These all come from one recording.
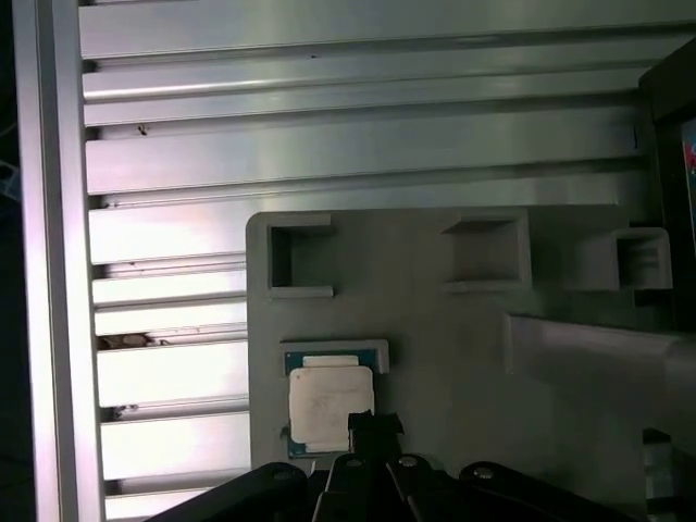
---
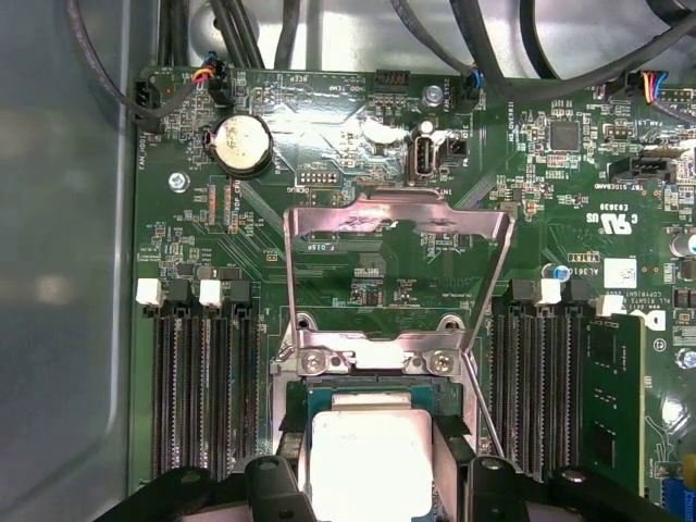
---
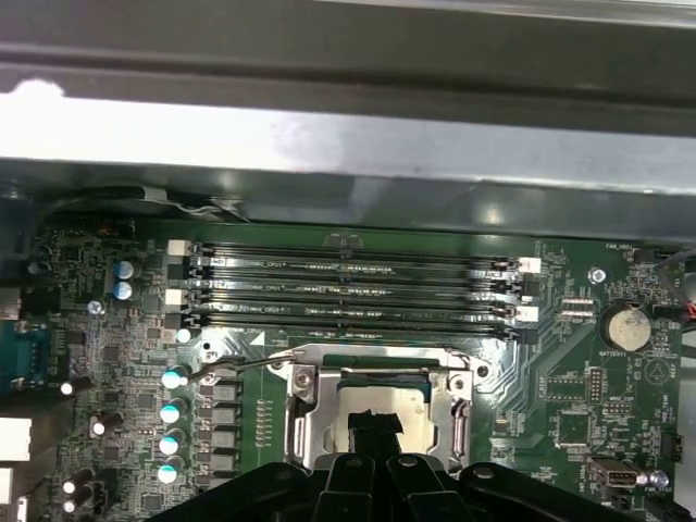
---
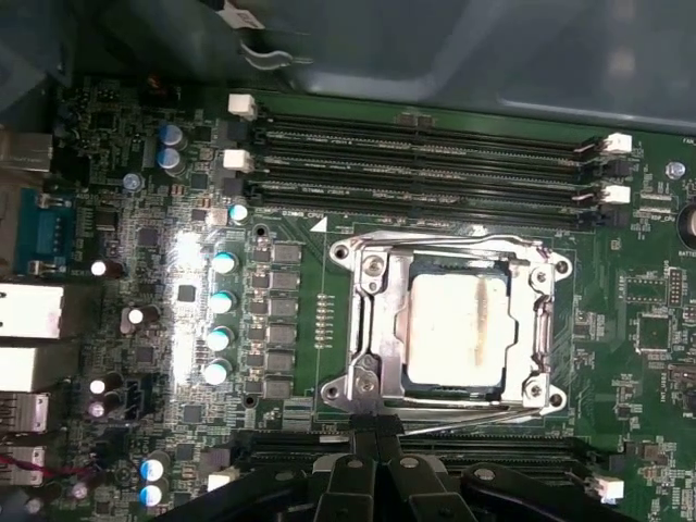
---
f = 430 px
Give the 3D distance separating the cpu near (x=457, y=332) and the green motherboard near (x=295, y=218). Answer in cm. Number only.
7.9
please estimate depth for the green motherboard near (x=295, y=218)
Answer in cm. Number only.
17.4
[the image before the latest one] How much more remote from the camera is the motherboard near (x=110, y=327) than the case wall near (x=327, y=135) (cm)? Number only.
14.7
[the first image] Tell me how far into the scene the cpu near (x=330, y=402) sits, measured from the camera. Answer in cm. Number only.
21.9
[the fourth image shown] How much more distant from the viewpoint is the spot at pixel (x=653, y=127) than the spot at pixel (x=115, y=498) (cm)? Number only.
2.5
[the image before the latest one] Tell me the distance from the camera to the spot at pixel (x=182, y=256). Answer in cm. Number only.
18.0
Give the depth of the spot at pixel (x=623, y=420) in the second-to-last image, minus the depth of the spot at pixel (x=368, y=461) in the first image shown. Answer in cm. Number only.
8.7
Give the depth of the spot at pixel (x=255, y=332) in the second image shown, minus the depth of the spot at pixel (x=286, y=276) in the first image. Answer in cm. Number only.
-6.6
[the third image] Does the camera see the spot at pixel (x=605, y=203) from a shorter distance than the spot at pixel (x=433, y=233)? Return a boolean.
true
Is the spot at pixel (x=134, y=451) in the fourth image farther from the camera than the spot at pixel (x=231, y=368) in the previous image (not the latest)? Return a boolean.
false
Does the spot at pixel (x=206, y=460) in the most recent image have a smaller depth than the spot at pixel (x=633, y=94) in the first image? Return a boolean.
true
